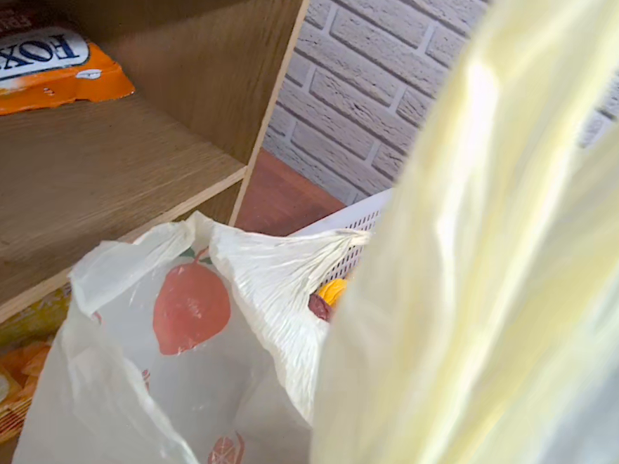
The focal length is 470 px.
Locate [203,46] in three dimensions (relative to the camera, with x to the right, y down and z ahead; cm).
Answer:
(-8.0, -13.4, 36.8)

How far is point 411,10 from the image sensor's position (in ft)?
2.209

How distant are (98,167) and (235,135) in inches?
4.27

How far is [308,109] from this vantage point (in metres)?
0.810

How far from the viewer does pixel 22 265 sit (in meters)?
0.241

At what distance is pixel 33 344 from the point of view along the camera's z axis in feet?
1.150

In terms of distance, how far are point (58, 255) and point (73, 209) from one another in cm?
3.7

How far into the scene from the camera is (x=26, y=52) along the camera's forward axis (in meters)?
0.345

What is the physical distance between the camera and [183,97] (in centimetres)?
39.3

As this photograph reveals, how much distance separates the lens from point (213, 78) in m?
0.375

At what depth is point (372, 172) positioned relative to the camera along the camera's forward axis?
2.594 ft

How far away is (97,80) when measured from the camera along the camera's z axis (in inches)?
14.91

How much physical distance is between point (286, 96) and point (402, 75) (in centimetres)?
21.3

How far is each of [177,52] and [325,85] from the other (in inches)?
16.94

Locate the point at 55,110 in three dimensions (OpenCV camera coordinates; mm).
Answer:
(-179, -81, 347)

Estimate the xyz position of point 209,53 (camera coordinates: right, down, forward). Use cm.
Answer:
(-7.6, -12.9, 36.9)
